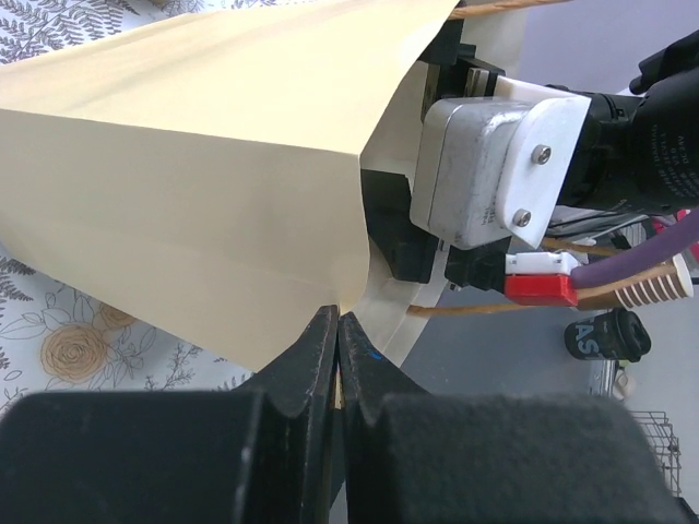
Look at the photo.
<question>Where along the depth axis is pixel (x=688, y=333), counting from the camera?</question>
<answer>2257mm</answer>
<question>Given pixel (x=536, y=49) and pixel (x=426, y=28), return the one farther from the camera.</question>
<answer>pixel (x=536, y=49)</answer>
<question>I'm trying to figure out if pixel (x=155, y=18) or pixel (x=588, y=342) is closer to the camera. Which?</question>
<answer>pixel (x=155, y=18)</answer>
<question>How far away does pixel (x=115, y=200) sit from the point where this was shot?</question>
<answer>168mm</answer>
